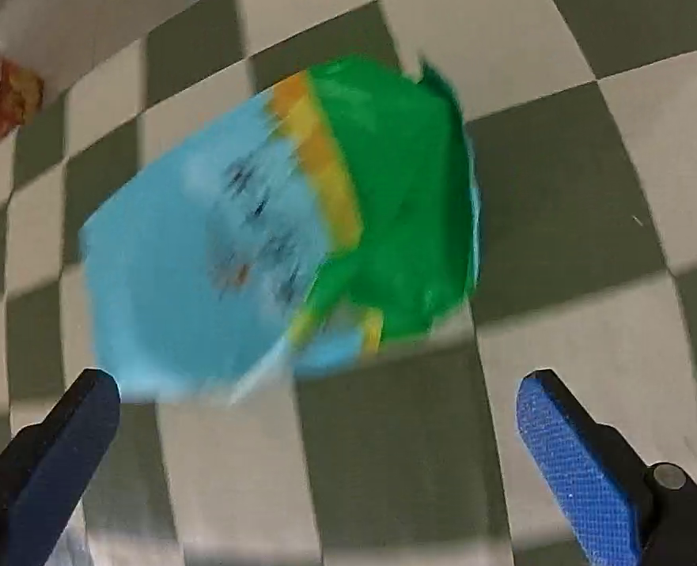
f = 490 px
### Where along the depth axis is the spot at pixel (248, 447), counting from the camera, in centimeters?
17.2cm

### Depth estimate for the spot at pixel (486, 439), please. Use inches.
5.6in

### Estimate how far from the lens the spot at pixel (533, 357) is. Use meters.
0.141m

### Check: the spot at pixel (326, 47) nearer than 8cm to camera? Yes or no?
No

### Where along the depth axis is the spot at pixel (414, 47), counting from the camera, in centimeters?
17.5cm

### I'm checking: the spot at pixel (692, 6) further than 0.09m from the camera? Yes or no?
Yes

